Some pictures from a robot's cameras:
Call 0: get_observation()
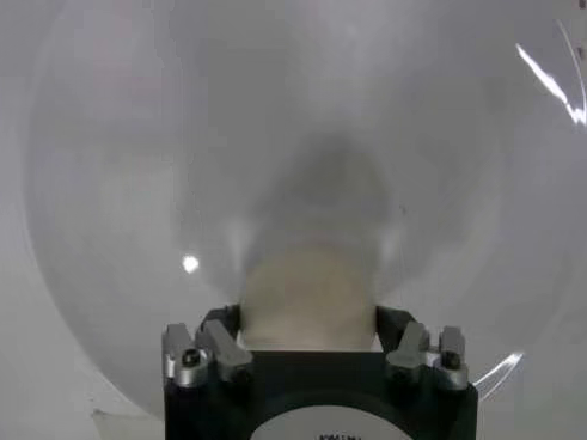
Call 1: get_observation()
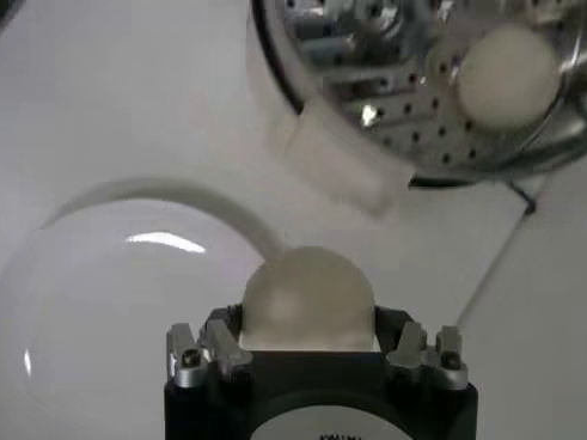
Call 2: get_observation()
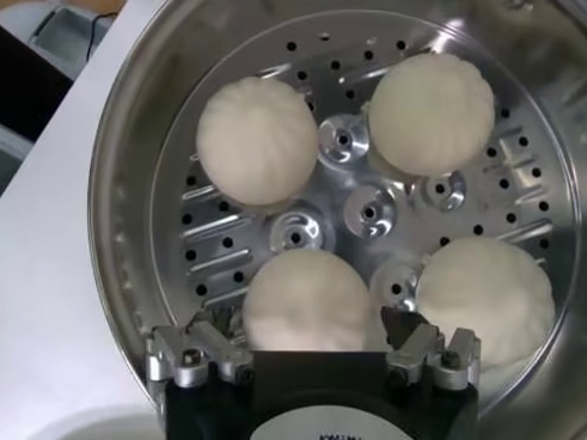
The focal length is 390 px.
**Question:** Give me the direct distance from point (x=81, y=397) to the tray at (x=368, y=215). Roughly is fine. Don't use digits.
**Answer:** thirty-two centimetres

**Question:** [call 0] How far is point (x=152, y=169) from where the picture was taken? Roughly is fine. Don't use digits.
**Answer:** twenty-two centimetres

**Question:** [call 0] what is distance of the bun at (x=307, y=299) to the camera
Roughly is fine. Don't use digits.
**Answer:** twenty-two centimetres

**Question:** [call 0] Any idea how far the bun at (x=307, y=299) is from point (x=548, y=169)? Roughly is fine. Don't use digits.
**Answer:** seventeen centimetres

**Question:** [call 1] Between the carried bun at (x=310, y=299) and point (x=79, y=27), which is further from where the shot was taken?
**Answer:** point (x=79, y=27)

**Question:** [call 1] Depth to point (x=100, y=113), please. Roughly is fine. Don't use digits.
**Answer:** forty centimetres

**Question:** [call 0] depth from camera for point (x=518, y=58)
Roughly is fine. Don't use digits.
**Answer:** twenty-three centimetres

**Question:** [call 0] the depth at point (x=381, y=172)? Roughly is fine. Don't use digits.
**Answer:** twenty-four centimetres

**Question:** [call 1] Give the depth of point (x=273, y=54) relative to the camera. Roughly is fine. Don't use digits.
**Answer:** twenty-eight centimetres

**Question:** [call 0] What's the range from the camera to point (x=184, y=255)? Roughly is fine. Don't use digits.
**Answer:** twenty-three centimetres

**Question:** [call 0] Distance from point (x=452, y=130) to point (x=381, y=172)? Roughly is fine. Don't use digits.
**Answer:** five centimetres

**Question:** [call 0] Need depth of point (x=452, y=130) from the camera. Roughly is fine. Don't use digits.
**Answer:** twenty-four centimetres

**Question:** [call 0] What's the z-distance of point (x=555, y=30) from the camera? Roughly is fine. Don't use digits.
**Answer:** twenty-two centimetres

